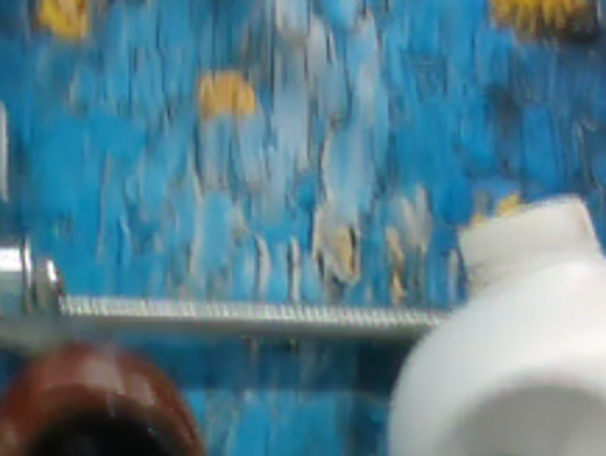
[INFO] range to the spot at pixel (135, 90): 0.511 m.
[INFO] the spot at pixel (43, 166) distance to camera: 0.500 m.
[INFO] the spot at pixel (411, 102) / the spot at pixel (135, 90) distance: 0.111 m.
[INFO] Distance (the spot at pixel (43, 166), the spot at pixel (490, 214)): 0.178 m.
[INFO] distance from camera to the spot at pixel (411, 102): 0.522 m.
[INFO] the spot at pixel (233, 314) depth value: 0.490 m.
